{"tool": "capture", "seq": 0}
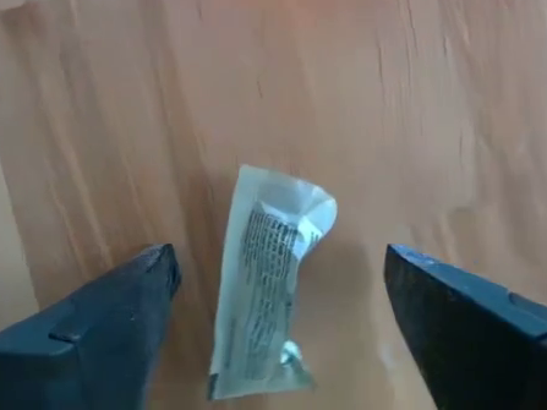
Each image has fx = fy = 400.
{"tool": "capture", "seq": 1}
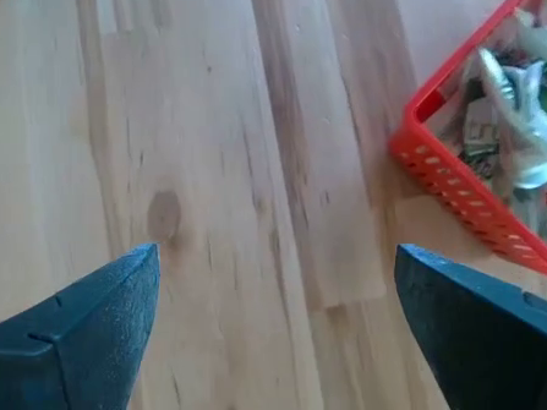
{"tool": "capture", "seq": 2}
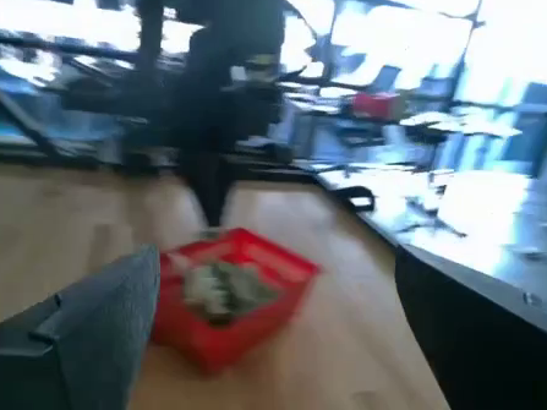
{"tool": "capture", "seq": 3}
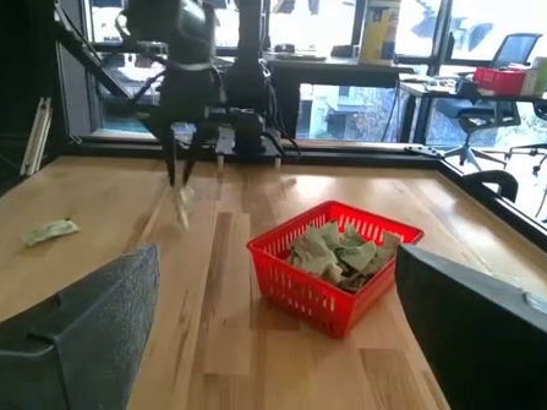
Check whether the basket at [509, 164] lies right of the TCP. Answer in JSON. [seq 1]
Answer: {"estimate": true}
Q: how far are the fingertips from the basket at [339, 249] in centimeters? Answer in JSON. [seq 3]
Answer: {"estimate_cm": 28.2}
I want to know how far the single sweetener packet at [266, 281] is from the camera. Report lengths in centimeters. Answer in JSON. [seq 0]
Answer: {"estimate_cm": 8.9}
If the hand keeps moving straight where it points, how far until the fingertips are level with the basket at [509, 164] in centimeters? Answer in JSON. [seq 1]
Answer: {"estimate_cm": 7.6}
